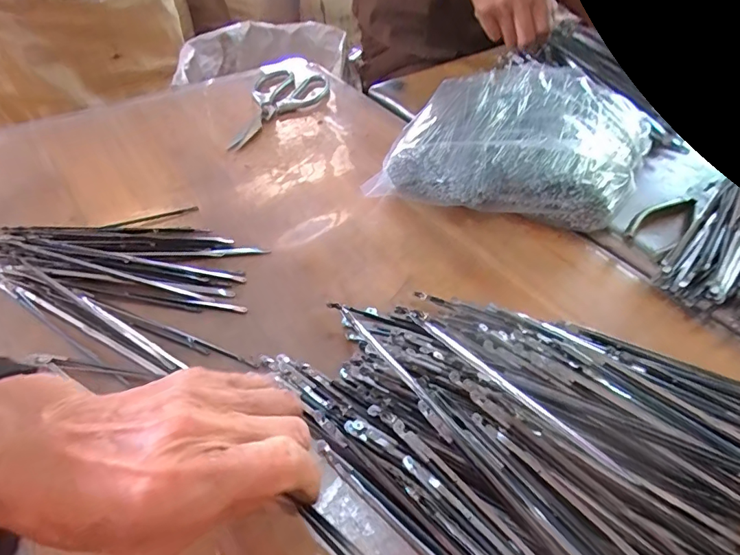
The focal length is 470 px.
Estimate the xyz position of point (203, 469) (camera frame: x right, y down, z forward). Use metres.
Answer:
(-0.062, 0.071, 0.176)

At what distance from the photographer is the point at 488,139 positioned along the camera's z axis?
1.499ft

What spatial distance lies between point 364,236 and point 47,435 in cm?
29.0

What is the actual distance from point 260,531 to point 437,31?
0.804 meters

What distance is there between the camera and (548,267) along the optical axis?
0.423m

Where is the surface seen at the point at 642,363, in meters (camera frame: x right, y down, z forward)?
(0.189, 0.059, 0.327)

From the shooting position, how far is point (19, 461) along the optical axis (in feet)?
0.613

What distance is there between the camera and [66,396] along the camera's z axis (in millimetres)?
215

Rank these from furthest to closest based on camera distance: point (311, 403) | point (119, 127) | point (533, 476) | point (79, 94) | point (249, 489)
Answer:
point (79, 94), point (119, 127), point (311, 403), point (533, 476), point (249, 489)

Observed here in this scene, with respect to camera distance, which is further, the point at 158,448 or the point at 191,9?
the point at 191,9

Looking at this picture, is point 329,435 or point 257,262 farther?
point 257,262

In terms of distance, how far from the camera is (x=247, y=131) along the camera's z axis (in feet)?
1.778

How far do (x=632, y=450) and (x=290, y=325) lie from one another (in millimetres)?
240

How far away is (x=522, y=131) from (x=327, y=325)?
274mm

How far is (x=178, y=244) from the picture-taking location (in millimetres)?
406

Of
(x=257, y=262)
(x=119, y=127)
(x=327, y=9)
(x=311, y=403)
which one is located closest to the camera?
(x=311, y=403)

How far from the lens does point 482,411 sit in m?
0.278

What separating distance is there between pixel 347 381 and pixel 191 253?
0.606ft

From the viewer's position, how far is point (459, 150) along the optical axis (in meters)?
0.452

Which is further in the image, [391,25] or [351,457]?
[391,25]

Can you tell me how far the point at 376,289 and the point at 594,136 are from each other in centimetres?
26.8

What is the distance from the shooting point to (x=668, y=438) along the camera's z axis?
10.89 inches

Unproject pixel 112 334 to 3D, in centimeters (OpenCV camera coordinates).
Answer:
(-18.6, 4.1, 34.1)
